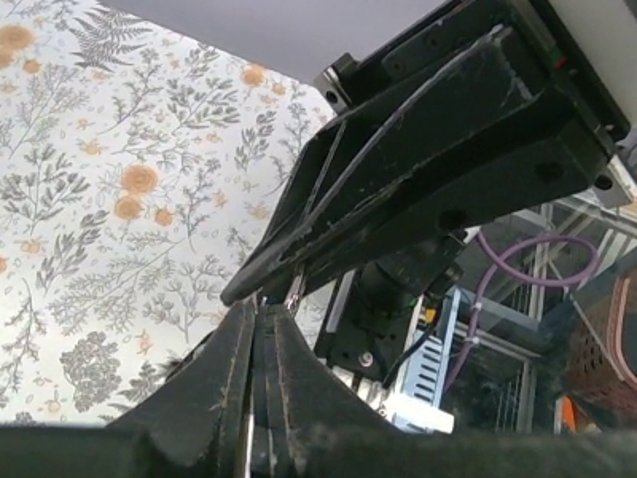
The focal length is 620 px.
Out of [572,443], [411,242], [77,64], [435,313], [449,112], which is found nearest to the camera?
[572,443]

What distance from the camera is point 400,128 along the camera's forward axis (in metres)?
0.19

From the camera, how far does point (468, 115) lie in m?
0.18

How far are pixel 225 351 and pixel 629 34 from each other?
136 mm

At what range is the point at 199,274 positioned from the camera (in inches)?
24.85

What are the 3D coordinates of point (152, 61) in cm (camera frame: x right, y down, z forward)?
(-21.3, -22.7, 77.5)

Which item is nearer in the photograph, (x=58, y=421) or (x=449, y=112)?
(x=449, y=112)

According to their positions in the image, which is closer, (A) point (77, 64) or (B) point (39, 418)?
(B) point (39, 418)

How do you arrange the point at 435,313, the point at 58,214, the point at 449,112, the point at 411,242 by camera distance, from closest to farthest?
the point at 449,112, the point at 411,242, the point at 58,214, the point at 435,313

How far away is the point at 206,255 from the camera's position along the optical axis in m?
0.65

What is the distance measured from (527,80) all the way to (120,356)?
1.594 ft

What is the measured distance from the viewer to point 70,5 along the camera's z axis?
79.4cm

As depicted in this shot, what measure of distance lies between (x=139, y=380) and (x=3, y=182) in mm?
262

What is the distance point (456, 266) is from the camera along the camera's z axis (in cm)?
56.0

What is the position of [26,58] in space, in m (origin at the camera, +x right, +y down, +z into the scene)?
(-0.357, -0.221, 0.725)

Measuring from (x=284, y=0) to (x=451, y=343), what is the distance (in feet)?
1.57

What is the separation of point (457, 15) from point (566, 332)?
0.81m

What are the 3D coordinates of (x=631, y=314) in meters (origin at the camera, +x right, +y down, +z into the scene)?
(0.400, 0.097, 0.826)

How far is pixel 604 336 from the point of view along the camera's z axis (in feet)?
2.78

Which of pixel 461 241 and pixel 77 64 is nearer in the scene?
pixel 461 241

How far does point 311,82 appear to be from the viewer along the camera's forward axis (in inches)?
35.03

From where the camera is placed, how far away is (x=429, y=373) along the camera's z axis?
0.64 metres

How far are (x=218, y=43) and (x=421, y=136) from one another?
75.5cm
